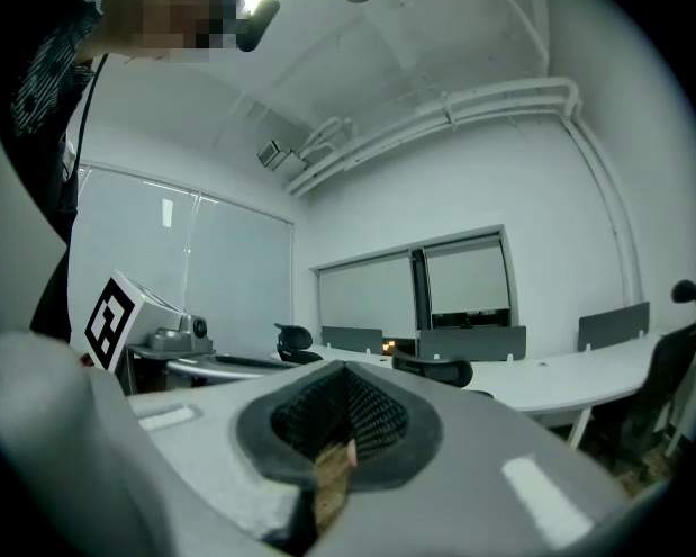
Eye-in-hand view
> Check whether the distance from the camera to the spot at pixel <277, 200> is below 400 centimeters.
yes
> Quick one: the spot at pixel <406, 321> nearer the lens than the spot at pixel <497, 296>?
no
> I'm trying to figure out how much farther back the spot at pixel <344, 269> is than the spot at pixel <463, 251>. Any idea, in centimeters? Just the number.
76
> Depth-wise, which is further back, the spot at pixel <439, 292> or the spot at pixel <282, 151>?
spot at pixel <282, 151>
> From the spot at pixel <282, 151>, how far is the spot at pixel <497, 296>, in centimeters? Just the number.
275
